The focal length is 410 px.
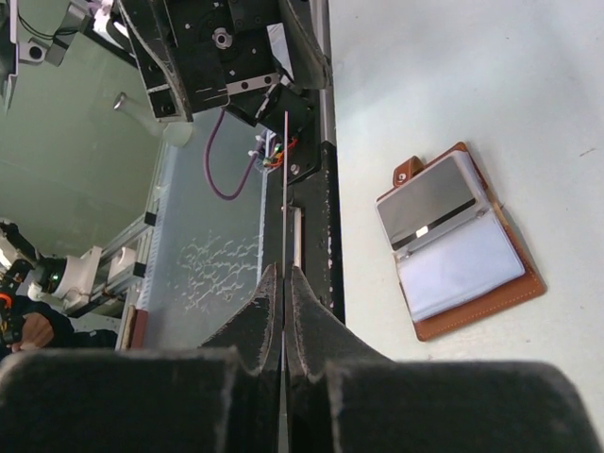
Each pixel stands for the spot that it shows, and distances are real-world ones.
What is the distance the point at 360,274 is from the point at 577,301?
0.624 feet

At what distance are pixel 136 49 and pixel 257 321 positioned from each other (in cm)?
26.7

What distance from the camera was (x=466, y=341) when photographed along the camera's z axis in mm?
318

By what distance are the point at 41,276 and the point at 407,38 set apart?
97.9cm

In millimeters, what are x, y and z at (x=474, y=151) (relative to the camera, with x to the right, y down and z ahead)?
(156, -68, 373)

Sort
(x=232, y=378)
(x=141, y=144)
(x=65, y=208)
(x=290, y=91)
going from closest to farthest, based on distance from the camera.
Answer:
1. (x=232, y=378)
2. (x=290, y=91)
3. (x=141, y=144)
4. (x=65, y=208)

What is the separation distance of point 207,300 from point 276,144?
260mm

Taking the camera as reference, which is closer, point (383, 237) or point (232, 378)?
point (232, 378)

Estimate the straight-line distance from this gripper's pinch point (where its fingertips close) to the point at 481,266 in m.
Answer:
0.223

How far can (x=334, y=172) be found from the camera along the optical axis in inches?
20.32

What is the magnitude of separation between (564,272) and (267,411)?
30.2cm

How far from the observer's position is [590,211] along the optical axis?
0.947ft

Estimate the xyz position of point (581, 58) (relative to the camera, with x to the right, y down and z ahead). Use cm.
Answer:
(22.5, -13.5, 33.1)

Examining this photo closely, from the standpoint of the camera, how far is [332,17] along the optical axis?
647 millimetres

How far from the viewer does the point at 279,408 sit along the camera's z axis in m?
0.055

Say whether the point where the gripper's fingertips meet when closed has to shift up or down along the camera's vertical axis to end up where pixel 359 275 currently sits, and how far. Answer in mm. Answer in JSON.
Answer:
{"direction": "down", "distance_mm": 33}

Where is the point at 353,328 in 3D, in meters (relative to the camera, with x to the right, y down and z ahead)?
(0.050, 0.101, 0.402)

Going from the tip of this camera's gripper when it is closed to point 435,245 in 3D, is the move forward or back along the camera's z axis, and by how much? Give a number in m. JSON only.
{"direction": "forward", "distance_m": 0.203}

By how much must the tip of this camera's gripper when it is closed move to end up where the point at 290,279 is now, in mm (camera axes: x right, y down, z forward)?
(3, -1, -25)

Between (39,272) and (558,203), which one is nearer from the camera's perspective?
(558,203)

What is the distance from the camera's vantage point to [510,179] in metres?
0.339

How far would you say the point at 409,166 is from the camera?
0.402 m

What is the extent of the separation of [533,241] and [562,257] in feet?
0.075

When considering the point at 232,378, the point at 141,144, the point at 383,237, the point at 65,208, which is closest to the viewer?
the point at 232,378

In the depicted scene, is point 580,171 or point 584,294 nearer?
point 584,294

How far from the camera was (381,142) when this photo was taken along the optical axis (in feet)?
1.526

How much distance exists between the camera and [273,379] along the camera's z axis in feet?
0.146
